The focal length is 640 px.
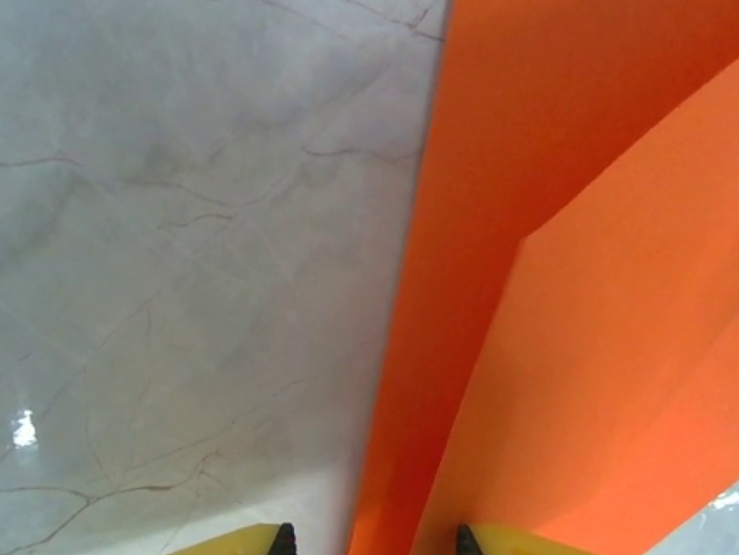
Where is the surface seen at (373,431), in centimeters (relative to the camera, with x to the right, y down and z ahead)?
(0.1, 2.5, 10.5)

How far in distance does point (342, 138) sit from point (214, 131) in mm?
17

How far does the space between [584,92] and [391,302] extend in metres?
0.04

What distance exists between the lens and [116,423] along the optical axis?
0.302 ft

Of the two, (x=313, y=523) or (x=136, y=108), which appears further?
(x=313, y=523)

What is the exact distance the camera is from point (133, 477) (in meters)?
0.10

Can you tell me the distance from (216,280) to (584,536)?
3.27 inches

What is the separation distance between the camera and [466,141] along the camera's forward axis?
0.09 metres

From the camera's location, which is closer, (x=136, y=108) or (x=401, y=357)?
(x=136, y=108)

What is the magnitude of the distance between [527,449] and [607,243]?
0.03 m

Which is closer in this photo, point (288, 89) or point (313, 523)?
point (288, 89)

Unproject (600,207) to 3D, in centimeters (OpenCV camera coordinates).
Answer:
(2.9, -0.9, 8.0)

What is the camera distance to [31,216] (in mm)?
81

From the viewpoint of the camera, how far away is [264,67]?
84 millimetres

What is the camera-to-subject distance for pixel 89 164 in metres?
0.08

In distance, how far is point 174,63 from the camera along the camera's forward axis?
3.18 inches

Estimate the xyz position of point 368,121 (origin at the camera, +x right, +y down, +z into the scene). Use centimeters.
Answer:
(0.0, -2.1, 9.0)

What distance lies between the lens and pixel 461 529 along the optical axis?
0.09 m

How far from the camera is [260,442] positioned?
10.0cm

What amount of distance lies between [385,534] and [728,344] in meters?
0.07

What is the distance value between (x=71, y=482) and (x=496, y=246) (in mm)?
72
